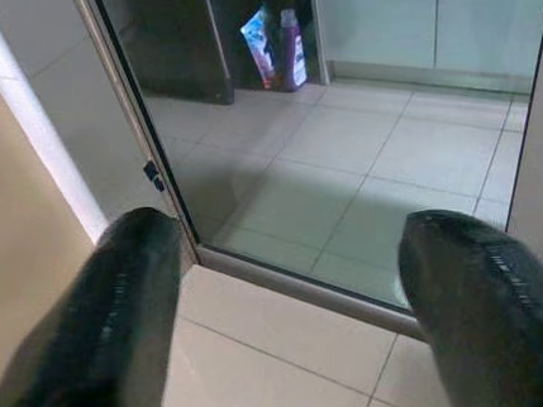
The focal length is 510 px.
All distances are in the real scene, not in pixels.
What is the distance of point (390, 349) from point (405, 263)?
845mm

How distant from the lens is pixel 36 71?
0.72 m

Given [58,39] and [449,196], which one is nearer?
[58,39]

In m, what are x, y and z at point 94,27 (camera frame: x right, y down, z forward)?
(-0.275, -0.275, 0.769)

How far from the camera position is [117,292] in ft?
0.22

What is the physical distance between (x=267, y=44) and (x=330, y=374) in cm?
90.6

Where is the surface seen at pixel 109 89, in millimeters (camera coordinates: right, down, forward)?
(-269, -190, 828)

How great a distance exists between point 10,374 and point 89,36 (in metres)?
0.81

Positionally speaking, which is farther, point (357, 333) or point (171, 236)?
point (357, 333)

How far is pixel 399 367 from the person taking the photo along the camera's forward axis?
2.850 ft

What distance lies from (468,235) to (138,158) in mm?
877

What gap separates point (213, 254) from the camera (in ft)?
3.50

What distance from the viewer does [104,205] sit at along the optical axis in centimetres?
87.7

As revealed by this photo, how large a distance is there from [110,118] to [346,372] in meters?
0.59

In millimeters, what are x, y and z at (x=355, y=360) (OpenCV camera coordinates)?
(144, 272, 888)

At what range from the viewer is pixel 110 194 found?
2.897ft

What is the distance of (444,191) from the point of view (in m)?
1.08

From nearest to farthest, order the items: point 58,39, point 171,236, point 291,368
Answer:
point 171,236 → point 58,39 → point 291,368

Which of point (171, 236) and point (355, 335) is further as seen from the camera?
point (355, 335)

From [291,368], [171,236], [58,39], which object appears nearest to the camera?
[171,236]

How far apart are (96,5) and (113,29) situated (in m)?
0.05

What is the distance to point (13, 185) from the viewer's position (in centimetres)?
82.1

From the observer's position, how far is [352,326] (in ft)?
3.04
